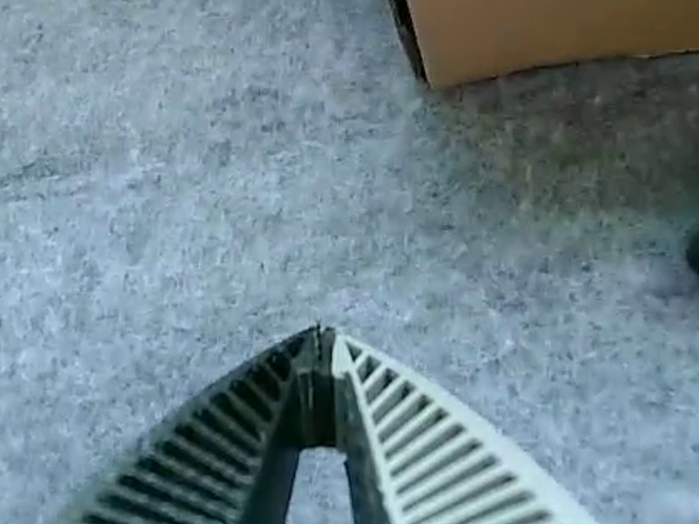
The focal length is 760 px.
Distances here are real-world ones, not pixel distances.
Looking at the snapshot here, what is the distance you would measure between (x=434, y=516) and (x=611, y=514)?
0.069 meters

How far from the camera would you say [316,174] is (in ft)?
0.578

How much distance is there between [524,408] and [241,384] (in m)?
0.063

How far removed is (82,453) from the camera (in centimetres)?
16.5

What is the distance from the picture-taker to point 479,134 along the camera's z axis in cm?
17.2

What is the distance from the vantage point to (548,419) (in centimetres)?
14.9

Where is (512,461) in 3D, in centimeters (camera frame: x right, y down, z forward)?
(2.0, 2.5, 9.6)

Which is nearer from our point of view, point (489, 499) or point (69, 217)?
point (489, 499)

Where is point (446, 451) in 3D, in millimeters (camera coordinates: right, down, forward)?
(12, 24, 98)

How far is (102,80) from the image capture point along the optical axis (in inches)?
7.77

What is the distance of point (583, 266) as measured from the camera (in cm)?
15.8

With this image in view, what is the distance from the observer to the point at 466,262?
16.2 cm

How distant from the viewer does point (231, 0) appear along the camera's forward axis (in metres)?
0.198

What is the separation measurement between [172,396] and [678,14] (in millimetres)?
134

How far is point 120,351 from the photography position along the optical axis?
0.561 ft

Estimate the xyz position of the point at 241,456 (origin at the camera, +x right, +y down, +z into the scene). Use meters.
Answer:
(-0.014, 0.025, 0.099)

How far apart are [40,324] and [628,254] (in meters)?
0.132

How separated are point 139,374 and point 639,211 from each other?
11.4 centimetres

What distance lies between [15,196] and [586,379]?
0.143m

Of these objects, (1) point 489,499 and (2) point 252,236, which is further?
(2) point 252,236

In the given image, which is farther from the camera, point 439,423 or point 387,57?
point 387,57
